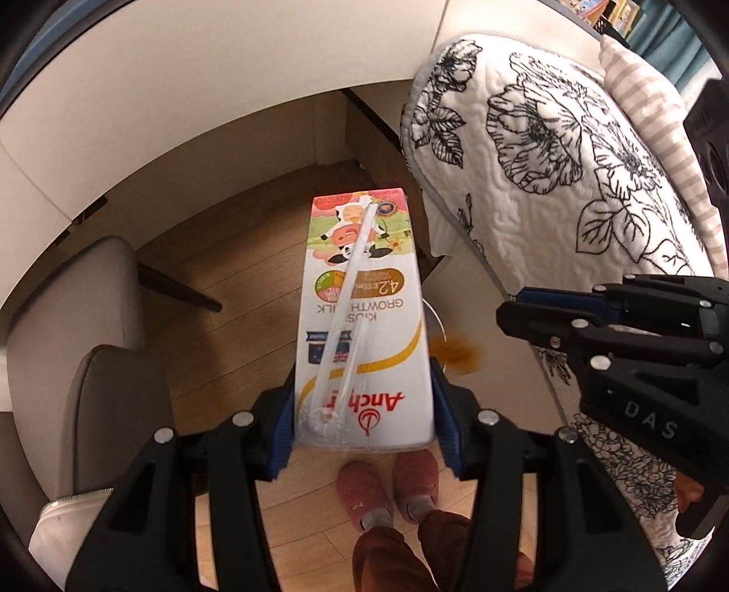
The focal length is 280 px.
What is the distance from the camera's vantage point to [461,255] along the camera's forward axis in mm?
412

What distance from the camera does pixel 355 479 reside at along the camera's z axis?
56.6 cm

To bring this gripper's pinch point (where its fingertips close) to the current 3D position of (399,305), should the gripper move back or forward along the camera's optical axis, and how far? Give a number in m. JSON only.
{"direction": "back", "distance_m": 0.025}

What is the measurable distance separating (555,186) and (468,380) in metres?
0.513

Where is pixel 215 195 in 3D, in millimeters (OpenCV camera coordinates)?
(-486, -325, 770)

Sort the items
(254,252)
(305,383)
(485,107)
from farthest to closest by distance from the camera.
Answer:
(254,252)
(485,107)
(305,383)

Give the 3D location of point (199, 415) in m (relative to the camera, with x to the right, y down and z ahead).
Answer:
(-0.446, 0.324, 0.606)

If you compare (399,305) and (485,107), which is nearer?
(399,305)

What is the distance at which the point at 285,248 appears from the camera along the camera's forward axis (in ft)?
2.538

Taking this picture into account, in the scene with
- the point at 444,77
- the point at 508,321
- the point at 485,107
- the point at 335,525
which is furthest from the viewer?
the point at 335,525

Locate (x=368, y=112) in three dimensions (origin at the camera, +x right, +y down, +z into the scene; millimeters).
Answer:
(6, -360, 466)

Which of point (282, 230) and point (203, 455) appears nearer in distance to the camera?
point (203, 455)

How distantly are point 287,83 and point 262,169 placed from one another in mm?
659

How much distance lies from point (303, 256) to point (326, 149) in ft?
1.248

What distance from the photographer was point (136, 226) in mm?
649

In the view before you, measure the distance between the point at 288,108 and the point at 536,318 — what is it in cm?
78.9

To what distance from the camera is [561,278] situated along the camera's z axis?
23.3cm

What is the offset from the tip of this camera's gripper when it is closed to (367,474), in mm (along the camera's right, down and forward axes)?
(4, 404, 456)

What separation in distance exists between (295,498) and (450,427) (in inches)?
28.56

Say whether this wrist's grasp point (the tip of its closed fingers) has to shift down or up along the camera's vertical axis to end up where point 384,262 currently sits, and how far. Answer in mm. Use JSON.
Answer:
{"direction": "up", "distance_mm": 49}

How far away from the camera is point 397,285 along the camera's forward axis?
11.0 centimetres

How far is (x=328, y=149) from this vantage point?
83.0cm

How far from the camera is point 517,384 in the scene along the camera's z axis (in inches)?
16.33

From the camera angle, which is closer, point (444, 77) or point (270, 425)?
point (270, 425)

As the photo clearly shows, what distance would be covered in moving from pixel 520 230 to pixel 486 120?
12.2 centimetres

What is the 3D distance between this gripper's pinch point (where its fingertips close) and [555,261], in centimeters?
22.8

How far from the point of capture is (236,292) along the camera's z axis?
0.718 meters
